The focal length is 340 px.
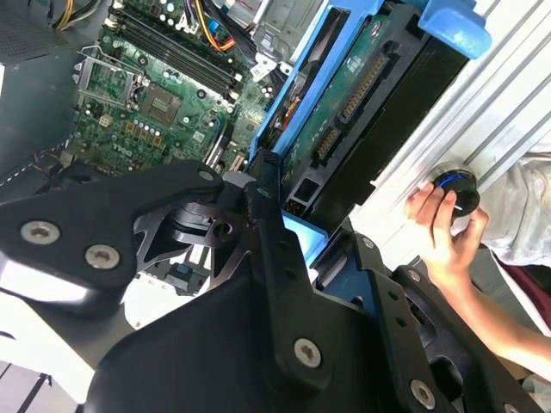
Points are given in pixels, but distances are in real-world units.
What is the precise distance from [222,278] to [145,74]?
0.372 metres

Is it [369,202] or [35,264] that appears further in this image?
[369,202]

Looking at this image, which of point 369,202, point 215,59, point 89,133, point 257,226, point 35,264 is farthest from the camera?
point 369,202

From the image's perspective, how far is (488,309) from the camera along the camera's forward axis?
1.962 feet

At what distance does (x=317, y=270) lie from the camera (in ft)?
0.425

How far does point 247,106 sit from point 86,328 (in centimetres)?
38.4

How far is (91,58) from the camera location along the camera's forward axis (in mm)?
371

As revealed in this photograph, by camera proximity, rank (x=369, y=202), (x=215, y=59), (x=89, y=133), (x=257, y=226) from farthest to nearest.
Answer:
(x=369, y=202) > (x=89, y=133) > (x=215, y=59) > (x=257, y=226)

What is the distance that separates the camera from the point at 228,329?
6.9cm

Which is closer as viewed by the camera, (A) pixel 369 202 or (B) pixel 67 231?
(B) pixel 67 231

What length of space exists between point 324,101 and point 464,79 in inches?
14.72

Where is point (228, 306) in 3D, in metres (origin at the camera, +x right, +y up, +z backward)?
(-0.010, -0.022, -0.074)

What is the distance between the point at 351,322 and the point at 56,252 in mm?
67

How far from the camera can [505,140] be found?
0.453 meters

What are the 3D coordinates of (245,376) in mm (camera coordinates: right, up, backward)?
(-5, -31, -62)

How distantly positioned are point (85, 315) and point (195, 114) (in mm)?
391

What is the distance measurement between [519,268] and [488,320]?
38.6cm

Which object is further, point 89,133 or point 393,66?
point 89,133

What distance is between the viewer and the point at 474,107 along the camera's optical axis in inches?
17.04

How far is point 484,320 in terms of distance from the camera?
60.0cm

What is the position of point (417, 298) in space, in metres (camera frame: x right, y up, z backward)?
(0.047, -0.030, -0.111)

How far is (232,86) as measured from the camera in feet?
1.311

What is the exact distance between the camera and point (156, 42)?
14.84 inches
